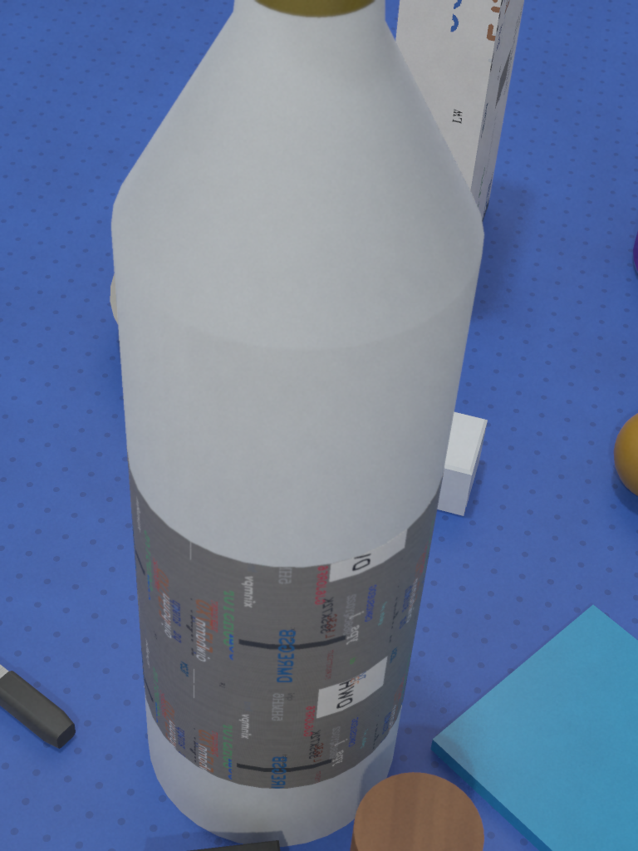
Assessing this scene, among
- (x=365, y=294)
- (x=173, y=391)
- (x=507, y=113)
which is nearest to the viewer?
(x=365, y=294)

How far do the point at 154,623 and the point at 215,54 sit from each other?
180mm

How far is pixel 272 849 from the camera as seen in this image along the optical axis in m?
0.448

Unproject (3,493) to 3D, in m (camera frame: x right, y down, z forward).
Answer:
(-0.128, 0.027, 0.572)

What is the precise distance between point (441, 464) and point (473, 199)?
75mm

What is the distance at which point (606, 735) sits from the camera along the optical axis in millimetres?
502

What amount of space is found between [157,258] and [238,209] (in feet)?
0.081

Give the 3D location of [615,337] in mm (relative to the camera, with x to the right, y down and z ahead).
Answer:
(137, -41, 654)

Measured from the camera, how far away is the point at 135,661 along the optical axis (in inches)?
20.49

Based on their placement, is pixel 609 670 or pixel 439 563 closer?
pixel 609 670

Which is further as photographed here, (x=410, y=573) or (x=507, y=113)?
(x=507, y=113)

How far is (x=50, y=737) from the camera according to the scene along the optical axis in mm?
489

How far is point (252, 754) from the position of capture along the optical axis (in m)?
0.430

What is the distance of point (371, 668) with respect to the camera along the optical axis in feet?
1.350

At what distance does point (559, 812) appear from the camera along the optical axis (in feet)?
1.576

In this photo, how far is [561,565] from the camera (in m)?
0.561

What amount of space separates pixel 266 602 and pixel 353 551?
2.9 centimetres

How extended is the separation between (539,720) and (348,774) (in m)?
0.087

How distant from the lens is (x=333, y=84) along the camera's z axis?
286 millimetres

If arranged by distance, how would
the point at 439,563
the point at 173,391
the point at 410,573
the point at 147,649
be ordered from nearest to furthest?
the point at 173,391, the point at 410,573, the point at 147,649, the point at 439,563

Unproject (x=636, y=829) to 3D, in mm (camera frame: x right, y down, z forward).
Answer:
(108, 137, 477)

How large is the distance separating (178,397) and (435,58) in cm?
27.9

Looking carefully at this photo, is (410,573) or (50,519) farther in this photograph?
(50,519)
